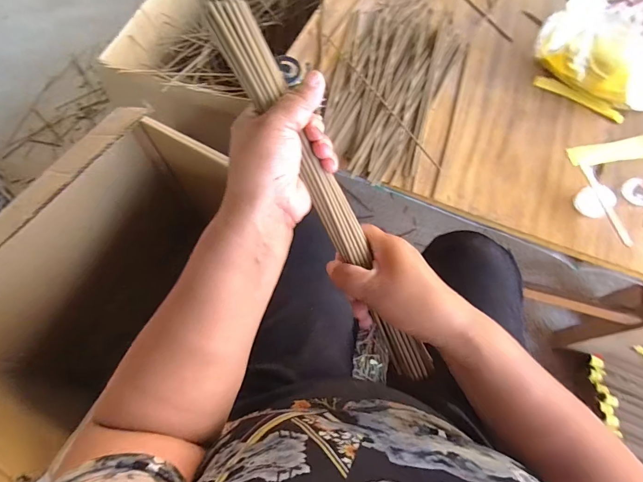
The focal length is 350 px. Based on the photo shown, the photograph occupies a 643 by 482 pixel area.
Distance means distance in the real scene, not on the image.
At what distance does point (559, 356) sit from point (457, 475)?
2.489 ft

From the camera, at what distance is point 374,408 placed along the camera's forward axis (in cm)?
33.7

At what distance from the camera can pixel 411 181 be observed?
47.5 cm

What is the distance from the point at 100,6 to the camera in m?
1.223

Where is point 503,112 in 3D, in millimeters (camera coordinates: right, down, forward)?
(276, -196, 527)

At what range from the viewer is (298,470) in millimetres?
185

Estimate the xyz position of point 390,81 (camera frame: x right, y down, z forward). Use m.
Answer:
(0.106, -0.244, 0.530)

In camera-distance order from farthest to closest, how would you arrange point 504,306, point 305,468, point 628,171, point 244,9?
1. point 628,171
2. point 504,306
3. point 244,9
4. point 305,468

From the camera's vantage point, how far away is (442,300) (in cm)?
25.5

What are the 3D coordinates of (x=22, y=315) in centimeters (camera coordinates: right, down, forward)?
(-53.7, 13.5, 62.8)

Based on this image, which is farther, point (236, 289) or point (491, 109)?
point (491, 109)

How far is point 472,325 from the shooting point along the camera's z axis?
0.250m

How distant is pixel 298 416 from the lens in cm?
23.8

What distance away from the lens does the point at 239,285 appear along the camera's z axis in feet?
0.790

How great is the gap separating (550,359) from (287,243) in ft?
2.695

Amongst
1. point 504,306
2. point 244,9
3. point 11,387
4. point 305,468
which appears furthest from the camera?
point 11,387

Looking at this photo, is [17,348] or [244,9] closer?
[244,9]

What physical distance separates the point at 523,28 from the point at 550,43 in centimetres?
8.4

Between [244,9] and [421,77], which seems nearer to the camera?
[244,9]

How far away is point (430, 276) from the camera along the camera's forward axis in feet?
0.879

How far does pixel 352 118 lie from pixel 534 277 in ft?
2.412

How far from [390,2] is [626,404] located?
0.862 metres

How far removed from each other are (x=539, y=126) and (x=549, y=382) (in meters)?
0.411
